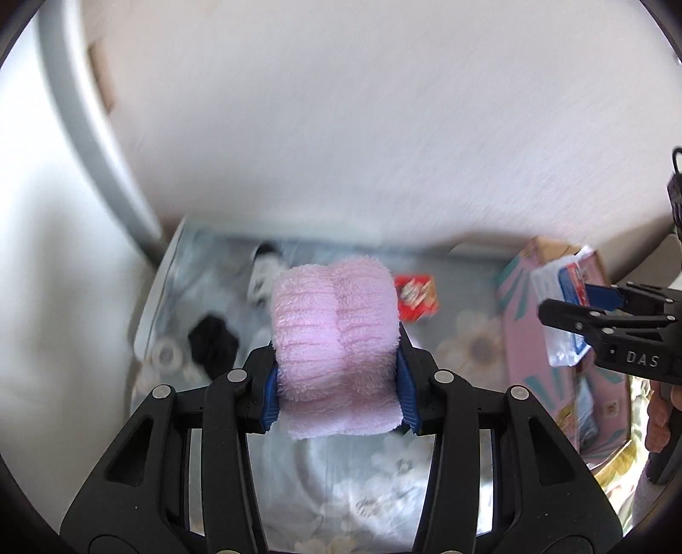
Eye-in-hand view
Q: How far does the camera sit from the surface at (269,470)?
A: It's roughly 8.7 in from the lens.
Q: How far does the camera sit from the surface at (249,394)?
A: It's roughly 2.9 in from the lens.
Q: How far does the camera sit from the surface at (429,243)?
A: It's roughly 13.8 in from the lens.
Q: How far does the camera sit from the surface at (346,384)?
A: It's roughly 3.7 in from the lens.
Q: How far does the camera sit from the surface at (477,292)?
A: It's roughly 13.2 in from the lens.
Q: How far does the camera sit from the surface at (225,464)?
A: It's roughly 1.7 in from the lens.
